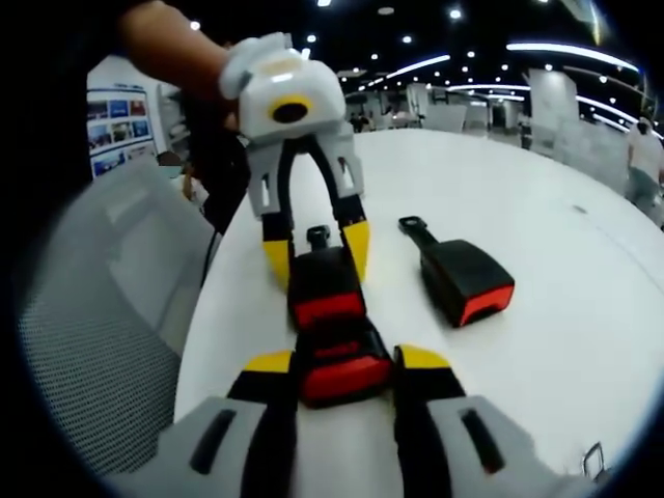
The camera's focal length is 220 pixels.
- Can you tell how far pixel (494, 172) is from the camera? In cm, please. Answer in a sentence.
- The distance from the camera to pixel (494, 172) is 39.0 centimetres.
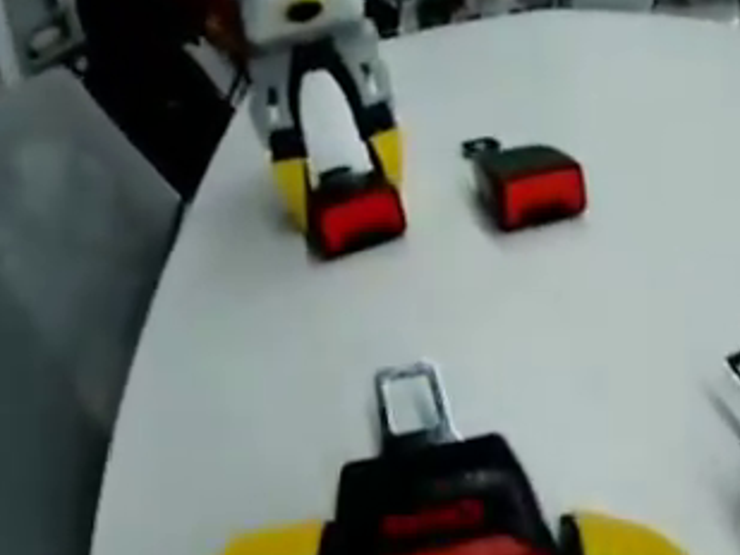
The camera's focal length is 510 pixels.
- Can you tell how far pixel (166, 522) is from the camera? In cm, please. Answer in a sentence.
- The distance from the camera to pixel (166, 522) is 15.2 centimetres.
